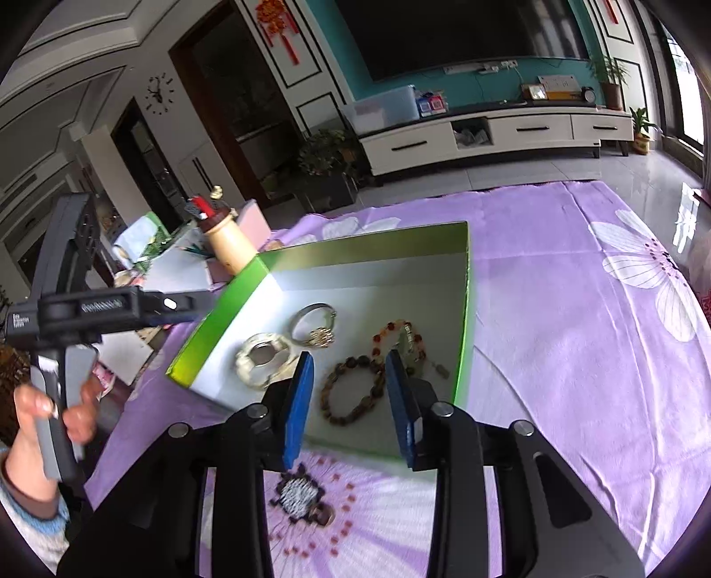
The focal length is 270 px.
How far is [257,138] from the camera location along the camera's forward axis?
2.86 m

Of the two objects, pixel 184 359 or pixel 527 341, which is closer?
pixel 527 341

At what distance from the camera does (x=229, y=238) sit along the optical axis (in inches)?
16.79

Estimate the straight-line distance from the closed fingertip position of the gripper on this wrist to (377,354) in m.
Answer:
0.11

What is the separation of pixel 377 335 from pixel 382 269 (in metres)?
0.08

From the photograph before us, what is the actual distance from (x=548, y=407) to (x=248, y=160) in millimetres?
3008

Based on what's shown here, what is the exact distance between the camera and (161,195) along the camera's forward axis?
3.02 m

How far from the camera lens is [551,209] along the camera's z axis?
0.997 feet

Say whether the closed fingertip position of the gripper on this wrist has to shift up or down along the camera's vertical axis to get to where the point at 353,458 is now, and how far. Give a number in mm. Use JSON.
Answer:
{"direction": "down", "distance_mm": 93}

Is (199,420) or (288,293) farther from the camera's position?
(288,293)

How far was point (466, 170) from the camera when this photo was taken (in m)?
1.55

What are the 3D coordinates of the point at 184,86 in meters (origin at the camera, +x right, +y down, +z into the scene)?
(-1.622, -1.966, 1.712)

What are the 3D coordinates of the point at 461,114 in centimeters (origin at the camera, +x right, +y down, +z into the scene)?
(66.1, -105.9, 131.1)

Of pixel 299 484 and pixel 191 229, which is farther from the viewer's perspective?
pixel 191 229

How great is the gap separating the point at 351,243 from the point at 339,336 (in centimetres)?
10.0

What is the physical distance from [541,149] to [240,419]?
1.98 meters

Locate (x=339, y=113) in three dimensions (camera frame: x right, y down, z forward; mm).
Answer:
(-93, -1318, 1745)

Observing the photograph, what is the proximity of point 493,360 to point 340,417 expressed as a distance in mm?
136

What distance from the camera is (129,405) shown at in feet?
1.08

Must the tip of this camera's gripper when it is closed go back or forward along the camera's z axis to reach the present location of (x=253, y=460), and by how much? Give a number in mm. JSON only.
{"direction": "back", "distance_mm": 72}

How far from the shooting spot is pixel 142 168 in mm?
2701

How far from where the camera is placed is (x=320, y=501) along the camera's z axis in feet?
0.53

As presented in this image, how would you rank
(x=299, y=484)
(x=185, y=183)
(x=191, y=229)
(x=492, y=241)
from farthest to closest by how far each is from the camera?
1. (x=185, y=183)
2. (x=191, y=229)
3. (x=492, y=241)
4. (x=299, y=484)

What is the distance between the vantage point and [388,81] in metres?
1.50

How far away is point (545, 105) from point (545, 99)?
19.3 centimetres

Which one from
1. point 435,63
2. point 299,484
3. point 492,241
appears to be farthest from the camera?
point 435,63

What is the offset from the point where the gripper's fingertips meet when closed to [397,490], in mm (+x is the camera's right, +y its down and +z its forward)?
(30, 103, 22)
